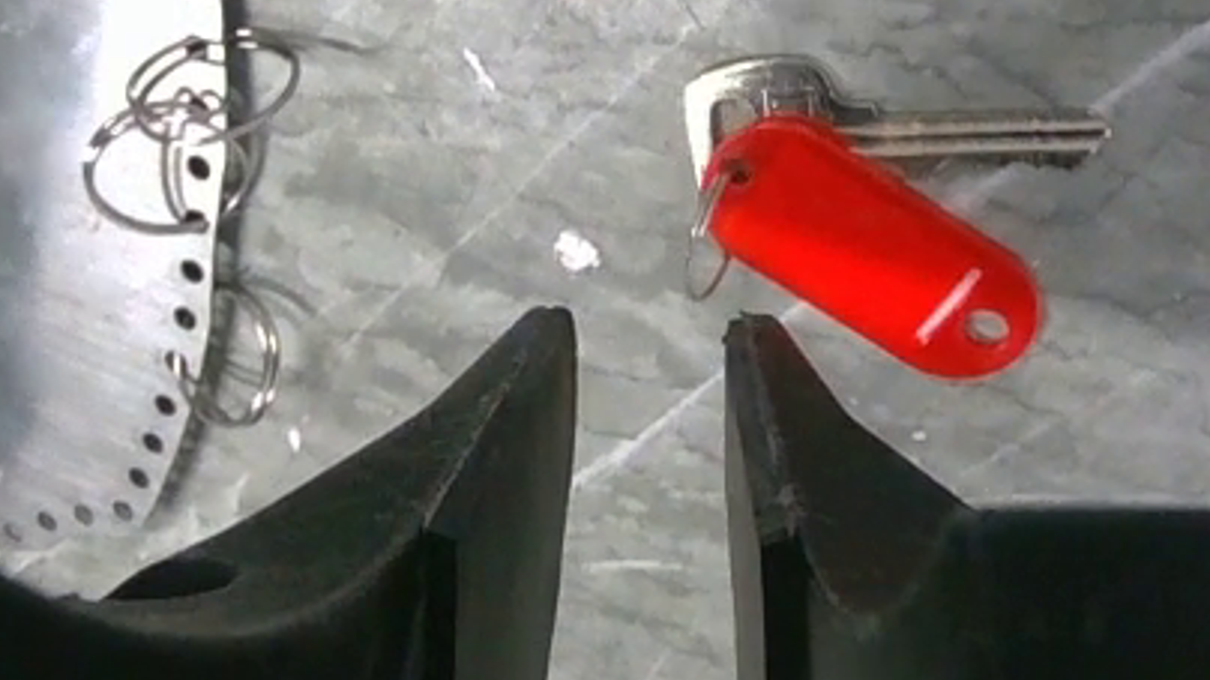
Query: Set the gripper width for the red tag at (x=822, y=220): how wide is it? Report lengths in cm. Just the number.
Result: 2.0
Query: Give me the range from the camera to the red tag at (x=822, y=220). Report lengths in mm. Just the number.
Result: 167
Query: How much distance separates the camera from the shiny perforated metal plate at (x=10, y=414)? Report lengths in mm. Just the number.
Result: 234
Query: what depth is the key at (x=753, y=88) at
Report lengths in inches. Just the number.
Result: 6.7
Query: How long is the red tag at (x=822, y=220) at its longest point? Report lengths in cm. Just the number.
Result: 4.8
